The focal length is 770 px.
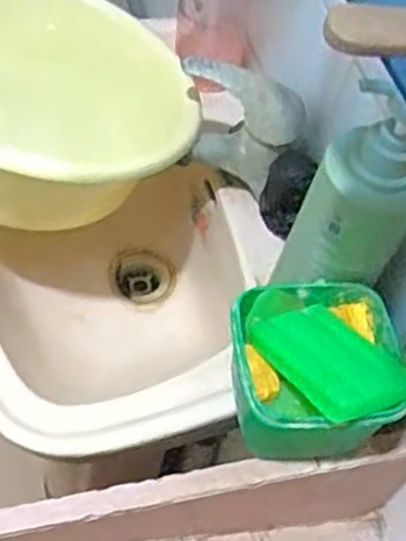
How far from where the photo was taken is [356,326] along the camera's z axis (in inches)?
22.96

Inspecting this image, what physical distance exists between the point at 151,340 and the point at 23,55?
0.315 meters

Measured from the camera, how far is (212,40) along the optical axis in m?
0.816

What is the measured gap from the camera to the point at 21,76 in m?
0.802

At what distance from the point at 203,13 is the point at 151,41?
0.094m

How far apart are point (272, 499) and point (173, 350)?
0.768 feet

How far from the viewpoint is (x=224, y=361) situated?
0.632m

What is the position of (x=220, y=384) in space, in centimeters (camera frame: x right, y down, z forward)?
(1.4, 9.2, 61.8)

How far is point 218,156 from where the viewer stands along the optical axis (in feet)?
2.375

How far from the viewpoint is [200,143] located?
71.3 centimetres

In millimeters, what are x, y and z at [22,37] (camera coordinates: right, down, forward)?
(-182, -230, 798)

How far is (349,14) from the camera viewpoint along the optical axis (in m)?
0.376

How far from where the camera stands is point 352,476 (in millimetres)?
614

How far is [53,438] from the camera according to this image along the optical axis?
0.571 metres

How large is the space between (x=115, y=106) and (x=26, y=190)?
249 millimetres

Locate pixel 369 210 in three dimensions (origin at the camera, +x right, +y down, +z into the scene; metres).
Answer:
(0.112, -0.038, 0.548)
